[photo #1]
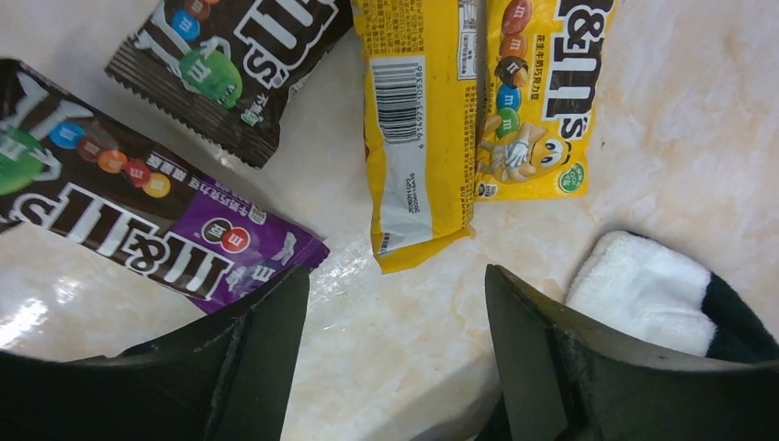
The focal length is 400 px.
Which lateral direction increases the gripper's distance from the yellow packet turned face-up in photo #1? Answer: left
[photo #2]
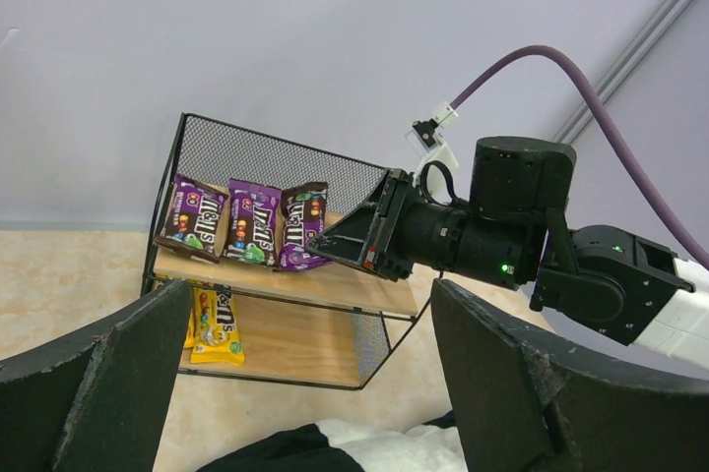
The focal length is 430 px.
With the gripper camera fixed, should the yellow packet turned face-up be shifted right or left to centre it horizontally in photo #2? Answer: right
